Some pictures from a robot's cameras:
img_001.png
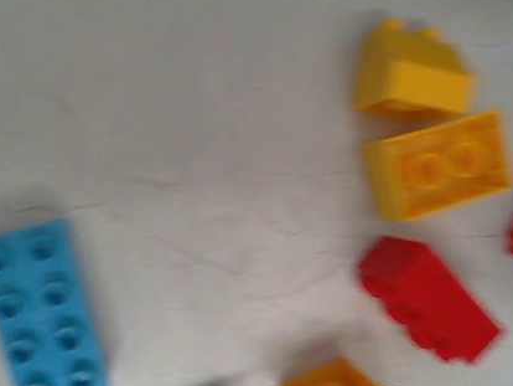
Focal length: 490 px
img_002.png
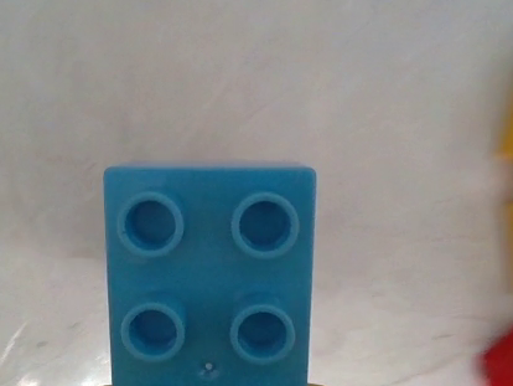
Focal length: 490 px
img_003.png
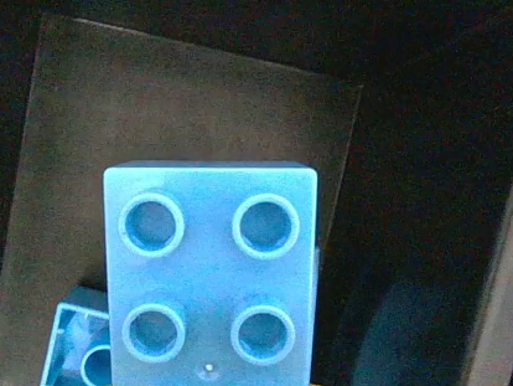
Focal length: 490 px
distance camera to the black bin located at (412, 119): 12.7 centimeters
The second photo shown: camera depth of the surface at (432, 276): 15.6 centimeters
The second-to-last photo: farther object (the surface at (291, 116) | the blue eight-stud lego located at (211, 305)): the surface at (291, 116)
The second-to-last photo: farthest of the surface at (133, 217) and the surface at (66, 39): the surface at (66, 39)
